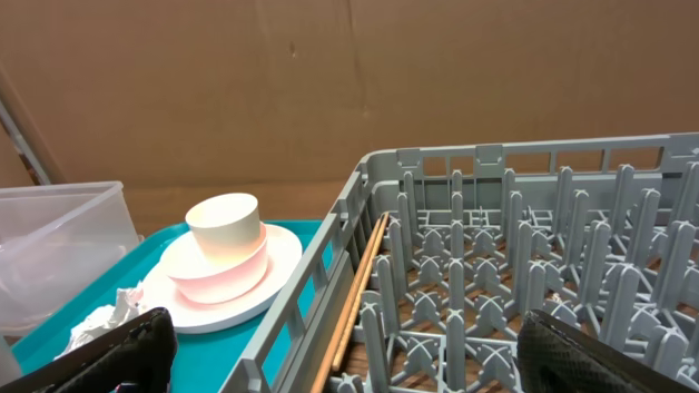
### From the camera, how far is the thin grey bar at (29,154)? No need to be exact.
0.89 meters

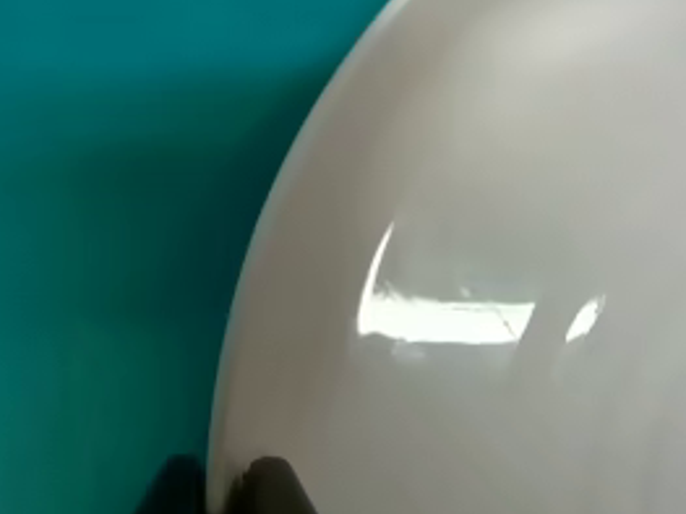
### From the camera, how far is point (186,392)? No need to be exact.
0.11 meters

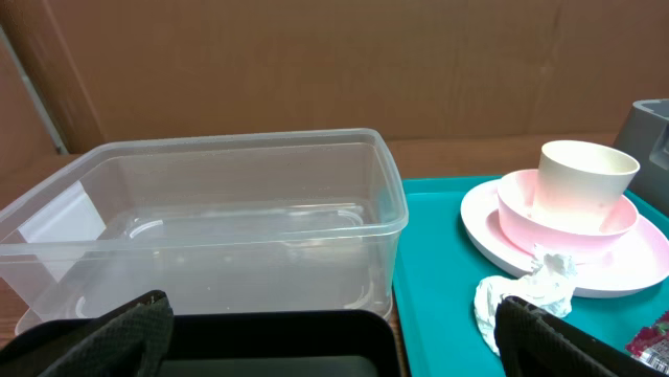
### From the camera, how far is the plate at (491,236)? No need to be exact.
0.35 meters

